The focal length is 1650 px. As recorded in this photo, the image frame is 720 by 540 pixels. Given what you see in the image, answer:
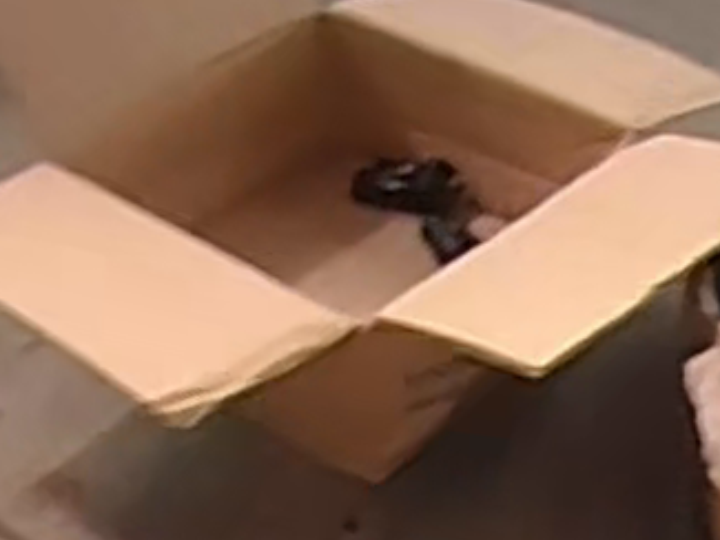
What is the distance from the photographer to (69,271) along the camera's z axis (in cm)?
101.9

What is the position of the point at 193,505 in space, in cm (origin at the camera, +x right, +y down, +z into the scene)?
(-10.7, 15.3, 106.7)

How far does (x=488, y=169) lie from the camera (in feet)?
4.067

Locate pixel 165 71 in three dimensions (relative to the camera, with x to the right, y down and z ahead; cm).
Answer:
(-14.7, -14.9, 126.0)

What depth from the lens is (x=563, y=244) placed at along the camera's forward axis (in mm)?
1000

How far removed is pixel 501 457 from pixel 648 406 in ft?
0.327

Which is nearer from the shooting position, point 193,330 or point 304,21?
point 193,330

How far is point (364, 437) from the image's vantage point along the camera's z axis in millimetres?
1038

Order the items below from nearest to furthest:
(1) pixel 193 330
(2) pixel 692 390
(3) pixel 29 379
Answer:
1. (2) pixel 692 390
2. (1) pixel 193 330
3. (3) pixel 29 379

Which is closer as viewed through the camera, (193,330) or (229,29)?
(193,330)

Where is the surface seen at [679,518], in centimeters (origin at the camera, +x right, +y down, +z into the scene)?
(19.6, 15.3, 100.2)

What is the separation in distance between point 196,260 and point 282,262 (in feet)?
0.828

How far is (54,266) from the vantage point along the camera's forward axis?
3.351 ft

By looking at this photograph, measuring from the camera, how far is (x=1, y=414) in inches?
45.36

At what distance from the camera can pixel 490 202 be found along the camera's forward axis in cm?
124.0

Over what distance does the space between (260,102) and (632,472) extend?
1.400 feet

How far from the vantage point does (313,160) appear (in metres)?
1.282

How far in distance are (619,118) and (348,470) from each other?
0.305 meters

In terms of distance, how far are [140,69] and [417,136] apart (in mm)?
215

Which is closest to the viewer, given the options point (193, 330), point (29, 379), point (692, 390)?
point (692, 390)

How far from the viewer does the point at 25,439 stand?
3.726 ft

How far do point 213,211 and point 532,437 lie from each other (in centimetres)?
34.0

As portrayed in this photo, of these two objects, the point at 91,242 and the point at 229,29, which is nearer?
the point at 91,242
